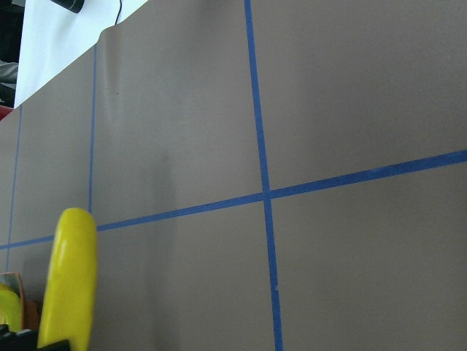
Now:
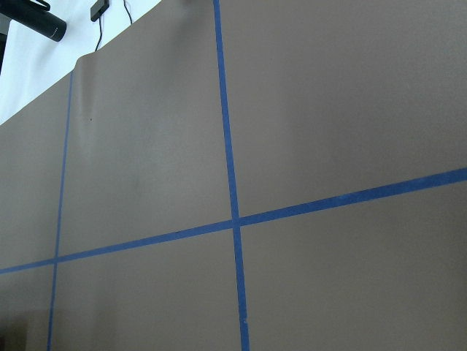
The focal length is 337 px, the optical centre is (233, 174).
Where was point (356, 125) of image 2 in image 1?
[391, 98]
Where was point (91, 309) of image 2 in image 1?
[125, 275]
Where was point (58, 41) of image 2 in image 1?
[76, 12]
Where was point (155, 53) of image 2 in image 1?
[180, 24]
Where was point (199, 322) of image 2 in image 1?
[231, 288]
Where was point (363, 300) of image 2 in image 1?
[394, 270]
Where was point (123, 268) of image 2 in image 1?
[155, 238]
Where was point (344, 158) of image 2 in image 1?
[378, 132]
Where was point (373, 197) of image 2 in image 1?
[408, 171]
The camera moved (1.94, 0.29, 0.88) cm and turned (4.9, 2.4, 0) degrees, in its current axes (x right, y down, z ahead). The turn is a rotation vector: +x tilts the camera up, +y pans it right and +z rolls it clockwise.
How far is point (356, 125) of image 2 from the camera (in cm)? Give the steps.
Match in image 1: (391, 98)
Lens distortion: small
Corrected for the turn = (391, 98) rotated by (-4.9, -2.4, 0) degrees = (372, 129)
Disparity in x = 372 - 356 = 16 px
Pixels from centre = 372 - 233 = 139 px
Depth = (focal length * move right - pixels from centre * move ahead) / disparity = (337 * 1.94 - 139 * 0.88) / 16 = (653.78 - 122.32) / 16 = 531.46 / 16 = 33.2 cm
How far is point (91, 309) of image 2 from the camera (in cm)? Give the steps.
Match in image 1: (125, 275)
Lens distortion: small
Corrected for the turn = (125, 275) rotated by (-4.9, -2.4, 0) degrees = (106, 309)
Disparity in x = 106 - 91 = 15 px
Pixels from centre = 106 - 233 = -127 px
Depth = (focal length * move right - pixels from centre * move ahead) / disparity = (337 * 1.94 - (-127) * 0.88) / 15 = (653.78 - (-111.76)) / 15 = 765.54 / 15 = 51.0 cm
